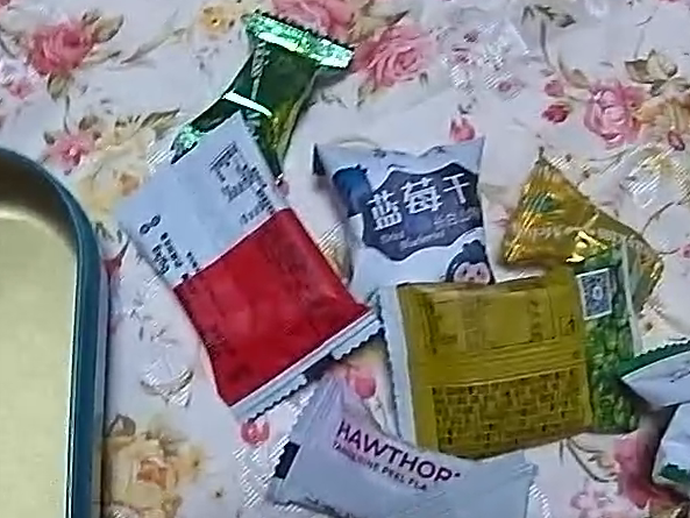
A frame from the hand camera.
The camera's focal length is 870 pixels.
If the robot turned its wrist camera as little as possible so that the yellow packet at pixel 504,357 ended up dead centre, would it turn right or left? right
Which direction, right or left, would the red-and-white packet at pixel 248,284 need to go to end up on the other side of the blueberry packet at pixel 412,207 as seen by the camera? right
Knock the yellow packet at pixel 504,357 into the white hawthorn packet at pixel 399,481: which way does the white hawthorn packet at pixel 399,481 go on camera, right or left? left
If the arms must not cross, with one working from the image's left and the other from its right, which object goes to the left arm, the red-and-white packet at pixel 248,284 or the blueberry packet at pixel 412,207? the red-and-white packet
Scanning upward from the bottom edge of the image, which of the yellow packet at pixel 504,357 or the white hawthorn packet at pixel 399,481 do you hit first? the white hawthorn packet
